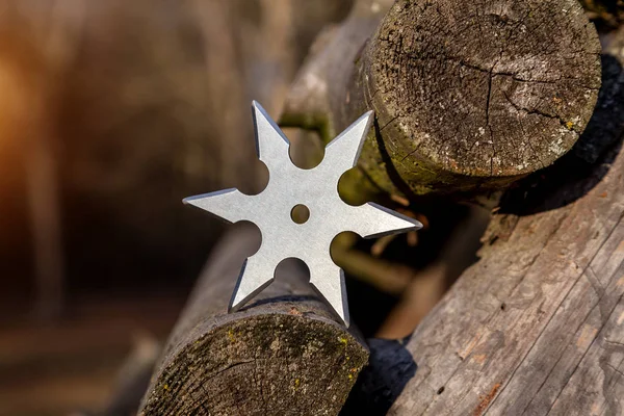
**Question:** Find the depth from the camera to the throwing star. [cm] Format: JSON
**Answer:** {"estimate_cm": 38.8}

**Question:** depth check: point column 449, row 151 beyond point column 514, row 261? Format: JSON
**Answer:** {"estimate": false}

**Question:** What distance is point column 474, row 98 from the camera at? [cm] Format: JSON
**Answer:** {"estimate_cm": 37.1}

